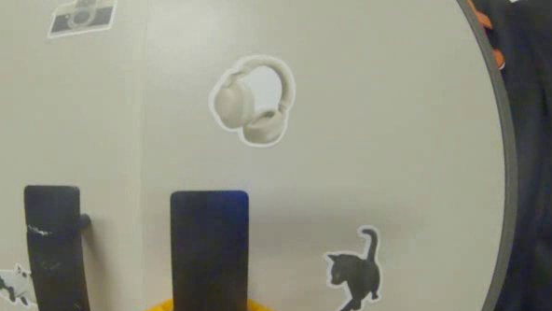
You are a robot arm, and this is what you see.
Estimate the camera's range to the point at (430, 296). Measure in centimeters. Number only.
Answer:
16.1
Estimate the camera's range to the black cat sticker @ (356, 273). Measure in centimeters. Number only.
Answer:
15.3
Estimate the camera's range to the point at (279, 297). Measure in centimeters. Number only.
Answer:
14.4
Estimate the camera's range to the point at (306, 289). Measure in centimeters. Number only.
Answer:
14.7
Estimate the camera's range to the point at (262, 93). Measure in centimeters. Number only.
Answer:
15.6
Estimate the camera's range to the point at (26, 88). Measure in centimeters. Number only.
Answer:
13.4
